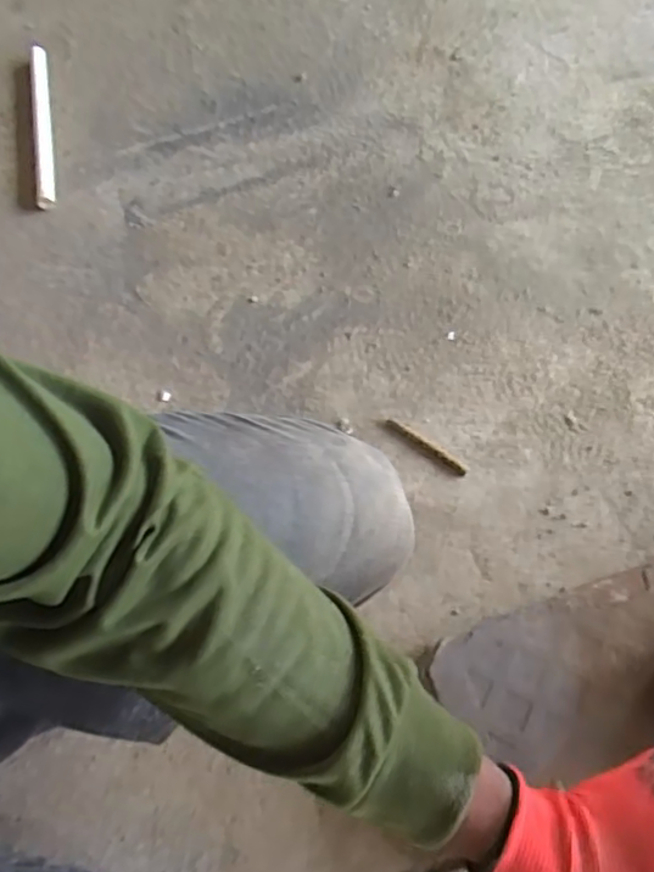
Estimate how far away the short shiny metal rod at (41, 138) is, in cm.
102.7
